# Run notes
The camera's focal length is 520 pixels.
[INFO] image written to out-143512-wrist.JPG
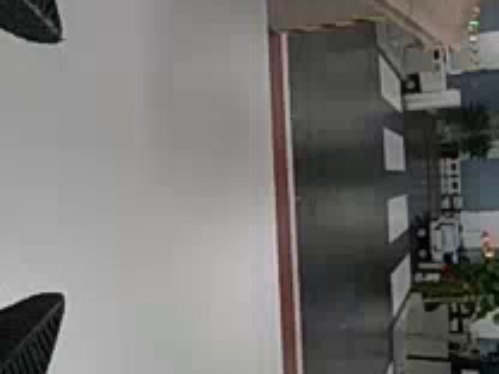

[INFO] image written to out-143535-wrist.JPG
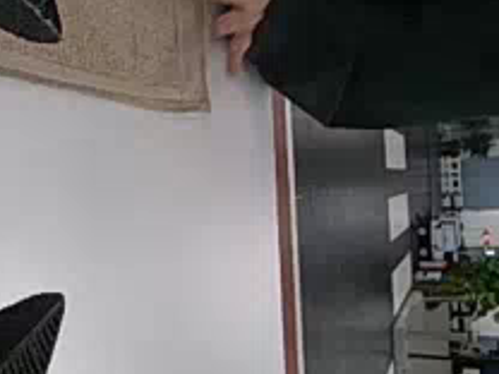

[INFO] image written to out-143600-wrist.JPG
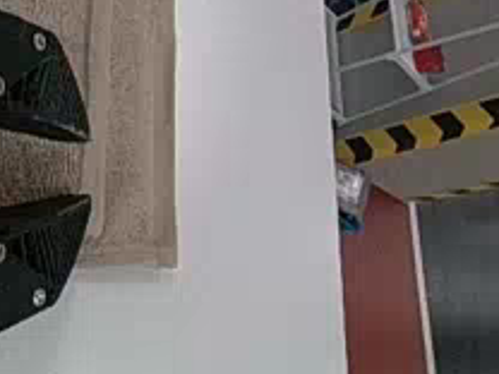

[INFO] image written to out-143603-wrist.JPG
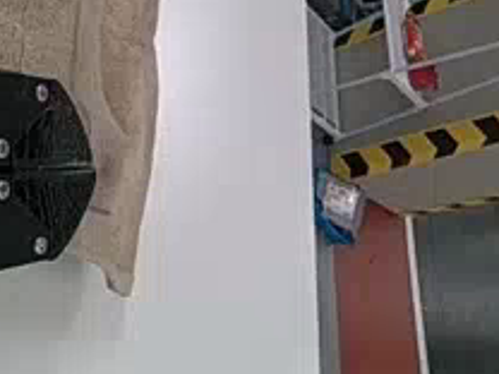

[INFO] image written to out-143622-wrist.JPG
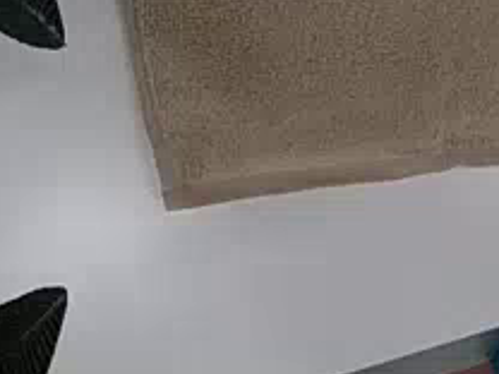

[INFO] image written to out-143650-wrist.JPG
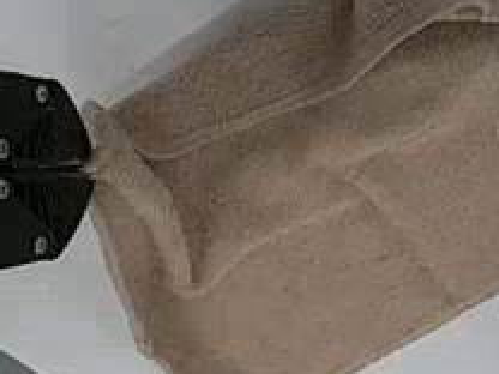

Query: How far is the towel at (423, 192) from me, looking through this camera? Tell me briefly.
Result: The camera is 0.32 metres from the towel at (423, 192).
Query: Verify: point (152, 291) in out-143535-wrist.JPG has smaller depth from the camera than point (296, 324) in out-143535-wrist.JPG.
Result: yes
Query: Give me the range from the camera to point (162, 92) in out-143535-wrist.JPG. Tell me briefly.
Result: Approximately 0.41 metres.
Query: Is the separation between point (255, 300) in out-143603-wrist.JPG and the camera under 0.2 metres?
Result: no
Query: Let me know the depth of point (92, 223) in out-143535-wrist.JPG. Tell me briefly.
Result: Approximately 0.34 metres.
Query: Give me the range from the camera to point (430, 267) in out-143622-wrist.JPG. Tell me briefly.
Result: About 0.34 metres.
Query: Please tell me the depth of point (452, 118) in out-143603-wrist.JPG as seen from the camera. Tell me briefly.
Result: It's roughly 1.99 metres from the lens.
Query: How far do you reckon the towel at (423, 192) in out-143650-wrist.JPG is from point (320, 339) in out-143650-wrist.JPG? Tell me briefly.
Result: ~0.13 metres
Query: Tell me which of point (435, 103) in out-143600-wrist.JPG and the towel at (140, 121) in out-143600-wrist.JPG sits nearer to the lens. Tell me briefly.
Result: The towel at (140, 121) in out-143600-wrist.JPG sits closer.
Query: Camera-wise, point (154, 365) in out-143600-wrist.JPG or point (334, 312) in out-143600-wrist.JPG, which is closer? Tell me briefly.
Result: I'd say point (154, 365) in out-143600-wrist.JPG.
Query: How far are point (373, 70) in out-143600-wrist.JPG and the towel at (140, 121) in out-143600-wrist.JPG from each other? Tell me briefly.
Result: Straight line: 2.09 metres.
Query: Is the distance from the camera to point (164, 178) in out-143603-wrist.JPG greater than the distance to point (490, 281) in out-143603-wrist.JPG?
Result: no
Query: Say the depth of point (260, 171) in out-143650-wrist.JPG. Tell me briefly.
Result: 0.30 metres from the camera.
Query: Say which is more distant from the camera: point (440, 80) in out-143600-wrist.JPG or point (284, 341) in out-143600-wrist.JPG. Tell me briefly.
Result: It would be point (440, 80) in out-143600-wrist.JPG.
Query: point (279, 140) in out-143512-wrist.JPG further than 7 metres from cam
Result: no
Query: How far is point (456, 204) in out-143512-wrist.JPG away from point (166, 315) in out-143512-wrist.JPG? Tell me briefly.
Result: Close to 11.36 metres.
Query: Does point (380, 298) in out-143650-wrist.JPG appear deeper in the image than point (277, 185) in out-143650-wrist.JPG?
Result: yes
